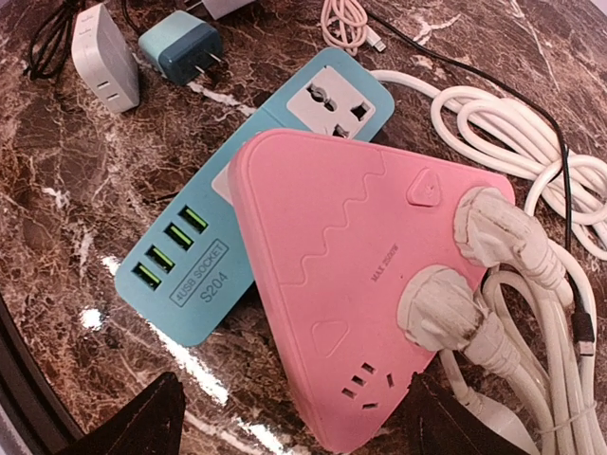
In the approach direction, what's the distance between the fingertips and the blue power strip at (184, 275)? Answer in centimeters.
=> About 4.5 cm.
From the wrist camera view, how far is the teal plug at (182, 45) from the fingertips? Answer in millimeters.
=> About 193 mm.
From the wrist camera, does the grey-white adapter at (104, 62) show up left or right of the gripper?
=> Left.
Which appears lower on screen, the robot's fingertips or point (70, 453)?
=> Point (70, 453).
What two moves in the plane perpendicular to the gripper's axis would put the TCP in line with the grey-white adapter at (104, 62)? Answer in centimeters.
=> Left 10.3 cm, up 10.8 cm.
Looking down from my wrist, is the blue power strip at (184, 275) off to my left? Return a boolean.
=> True
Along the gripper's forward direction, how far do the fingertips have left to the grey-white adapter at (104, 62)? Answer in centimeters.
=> About 10.1 cm.
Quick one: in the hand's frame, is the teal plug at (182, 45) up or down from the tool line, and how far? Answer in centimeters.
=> Up 11.5 cm.
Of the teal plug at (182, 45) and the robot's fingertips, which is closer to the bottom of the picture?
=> The robot's fingertips.
